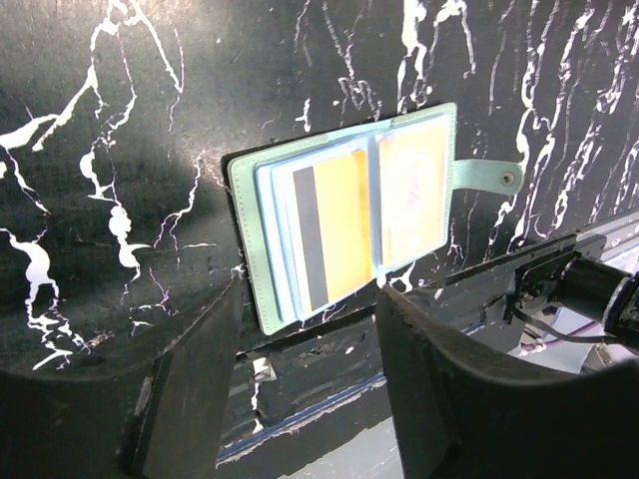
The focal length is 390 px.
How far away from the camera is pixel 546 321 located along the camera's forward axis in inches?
19.23

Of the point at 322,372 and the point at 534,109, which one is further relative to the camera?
the point at 534,109

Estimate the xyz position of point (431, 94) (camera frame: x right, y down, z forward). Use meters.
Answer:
(0.074, -0.092, 0.242)

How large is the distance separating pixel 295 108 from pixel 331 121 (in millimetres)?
24

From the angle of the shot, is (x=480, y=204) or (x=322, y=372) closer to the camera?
(x=322, y=372)

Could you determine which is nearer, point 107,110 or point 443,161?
point 107,110

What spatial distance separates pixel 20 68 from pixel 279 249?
12.8 cm

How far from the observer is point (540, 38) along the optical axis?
0.937 ft

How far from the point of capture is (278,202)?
19.5 centimetres

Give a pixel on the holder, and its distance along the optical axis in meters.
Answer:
(246, 214), 0.191 meters

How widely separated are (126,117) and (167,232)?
52mm

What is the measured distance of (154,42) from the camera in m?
0.149

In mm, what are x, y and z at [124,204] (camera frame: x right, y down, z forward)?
(-79, -16, 163)

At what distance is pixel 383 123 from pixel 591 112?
27.8 cm

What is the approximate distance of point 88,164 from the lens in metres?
0.151

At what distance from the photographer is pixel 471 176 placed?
0.276 m

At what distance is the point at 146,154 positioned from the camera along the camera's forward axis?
16.1 centimetres

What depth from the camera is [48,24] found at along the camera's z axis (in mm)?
130
